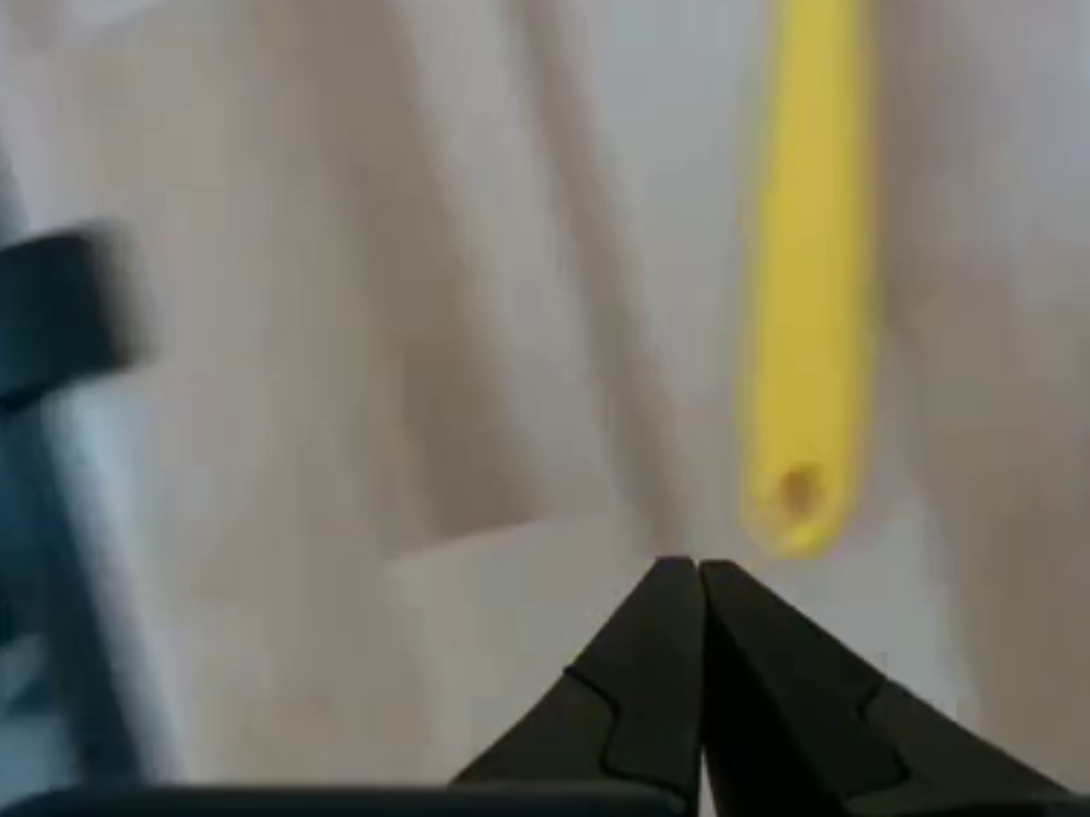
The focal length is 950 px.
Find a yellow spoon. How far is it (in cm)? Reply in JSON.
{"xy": [813, 291], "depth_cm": 13.9}
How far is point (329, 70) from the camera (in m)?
0.16
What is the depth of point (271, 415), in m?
0.16
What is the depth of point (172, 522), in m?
0.17
